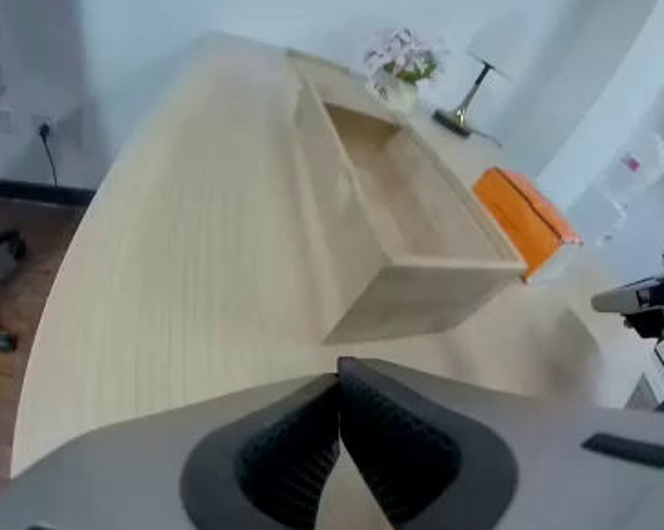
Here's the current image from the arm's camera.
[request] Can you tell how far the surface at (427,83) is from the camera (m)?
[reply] 0.518
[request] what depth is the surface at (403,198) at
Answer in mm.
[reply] 273
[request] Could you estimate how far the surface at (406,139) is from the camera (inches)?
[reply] 10.5
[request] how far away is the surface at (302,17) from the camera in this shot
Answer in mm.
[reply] 598
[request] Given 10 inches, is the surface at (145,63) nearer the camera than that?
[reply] nope
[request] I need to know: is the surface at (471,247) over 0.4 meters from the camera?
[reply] nope
